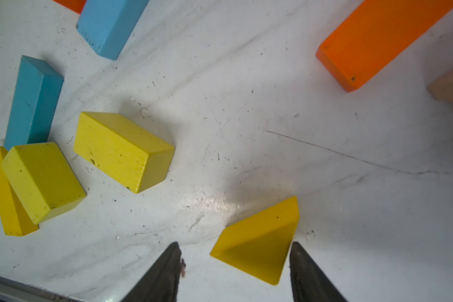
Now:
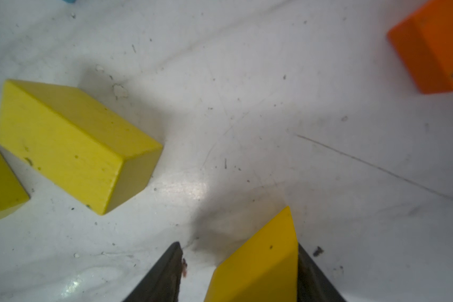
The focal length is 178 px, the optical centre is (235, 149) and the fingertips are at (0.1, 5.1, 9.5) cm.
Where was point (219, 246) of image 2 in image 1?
[219, 221]
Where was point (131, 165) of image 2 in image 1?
[154, 159]
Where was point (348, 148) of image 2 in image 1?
[303, 136]
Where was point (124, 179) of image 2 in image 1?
[150, 168]
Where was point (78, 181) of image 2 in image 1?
[122, 171]
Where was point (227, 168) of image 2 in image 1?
[220, 160]
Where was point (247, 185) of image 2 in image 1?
[235, 171]
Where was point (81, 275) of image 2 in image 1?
[121, 253]
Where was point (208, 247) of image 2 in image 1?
[211, 222]
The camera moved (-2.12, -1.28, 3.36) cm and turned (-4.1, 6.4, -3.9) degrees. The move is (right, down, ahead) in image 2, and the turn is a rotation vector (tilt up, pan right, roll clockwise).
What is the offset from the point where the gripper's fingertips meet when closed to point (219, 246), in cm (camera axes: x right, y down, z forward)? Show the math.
Same point in image 1: (219, 221)
Lens distortion: small
Without the rotation = (219, 221) rotated by (4.1, -6.4, 3.9) degrees = (195, 206)
Disparity in y = 206 - 246 = -40 px
Pixels from centre = 206 - 149 = 57 px
Depth = (focal length · move down - pixels from centre · move ahead) / disparity = (178 · (-1.28) - 57 · 3.36) / (-40) = (-227.84 - 191.52) / (-40) = -419.36 / (-40) = 10.5 cm
Right of the camera ≈ -0.9 cm
Down from the camera ≈ 5.3 cm
From the fingertips = (right, down, depth) - fingertips = (-0.9, 5.3, 10.5) - (0.1, 5.1, 9.5) = (-1.0, 0.2, 1.0) cm
If I closed now, would that point be between the fingertips? maybe
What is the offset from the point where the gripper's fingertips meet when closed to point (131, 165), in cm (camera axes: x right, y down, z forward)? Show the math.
Same point in image 1: (154, 159)
Lens distortion: small
Without the rotation = (154, 159) rotated by (4.1, -6.4, 3.9) degrees = (129, 140)
Disparity in y = 140 - 165 = -25 px
Pixels from centre = 140 - 149 = -9 px
Depth = (focal length · move down - pixels from centre · move ahead) / disparity = (178 · (-1.28) - (-9) · 3.36) / (-25) = (-227.84 - (-30.24)) / (-25) = -197.6 / (-25) = 7.9 cm
Right of the camera = (x - centre x) · depth / focal length = (131 - 235) · 7.9 / 178 = -4.6 cm
Down from the camera = (y - centre y) · depth / focal length = (165 - 149) · 7.9 / 178 = 0.7 cm
From the fingertips = (right, down, depth) - fingertips = (-4.6, 0.7, 7.9) - (0.1, 5.1, 9.5) = (-4.7, -4.4, -1.6) cm
If I closed now, would that point be between the fingertips? no
